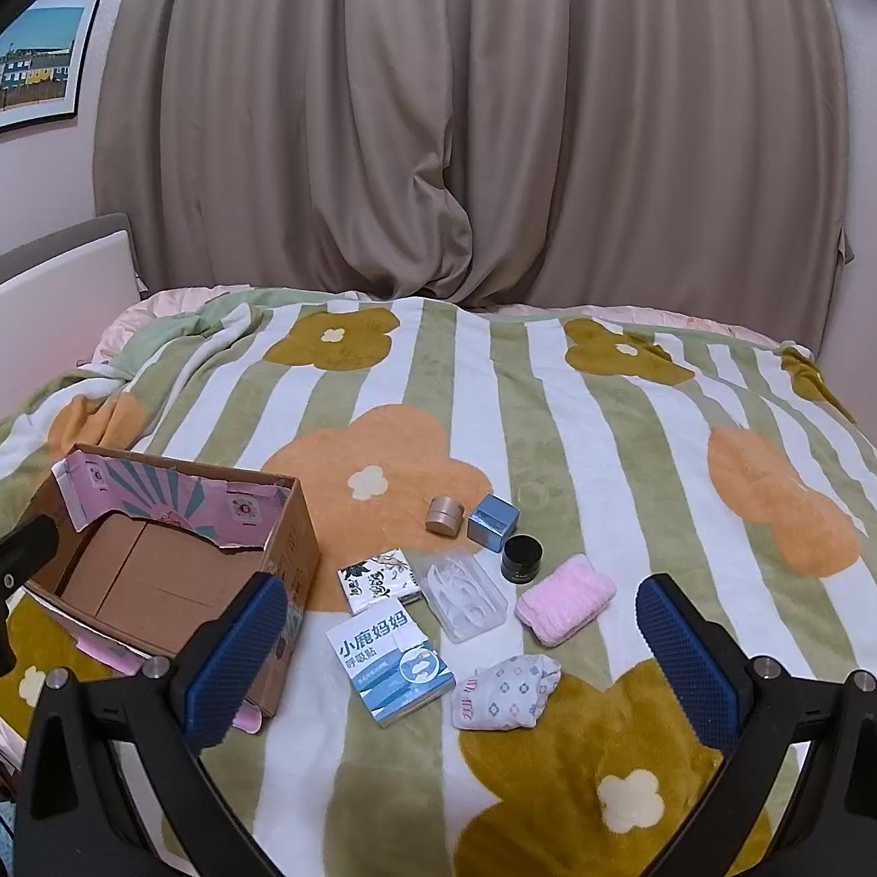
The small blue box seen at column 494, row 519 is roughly 1.7 inches across.
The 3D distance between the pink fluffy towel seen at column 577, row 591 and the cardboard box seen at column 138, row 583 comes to 16.7 inches.
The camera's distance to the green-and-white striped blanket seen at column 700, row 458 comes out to 17.9 inches.
